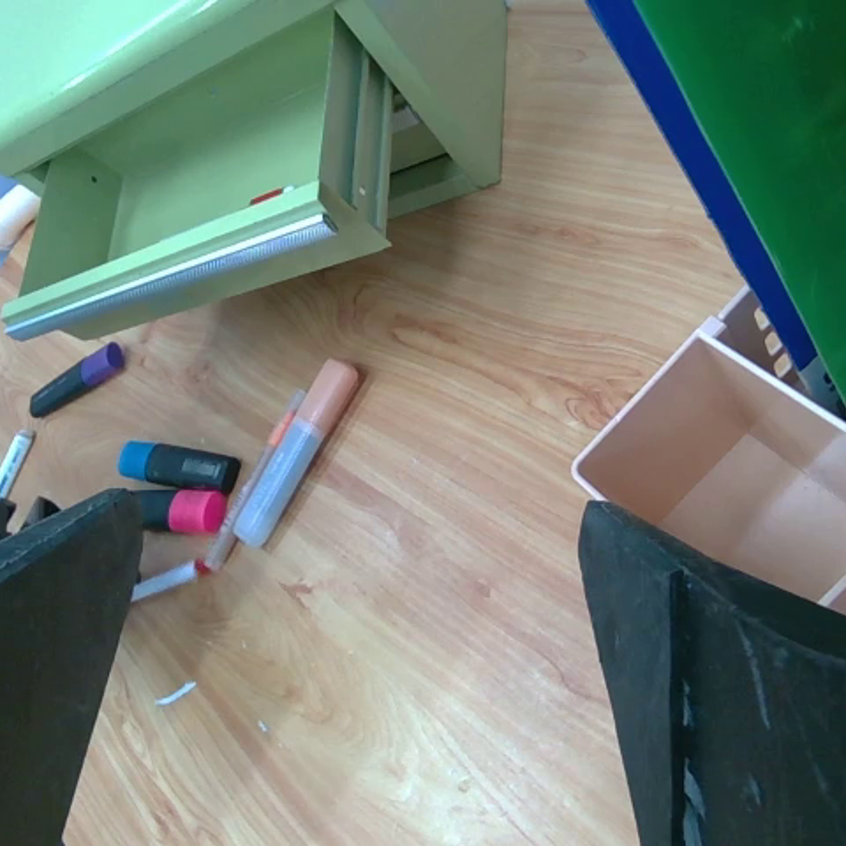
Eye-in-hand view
Which side edge of the frame is the drawer at (221, 194) farthest from: right or left?
right
If someone blew on the drawer at (221, 194) from the side facing the middle of the photo, which way would it drift in the image, right or left?
left
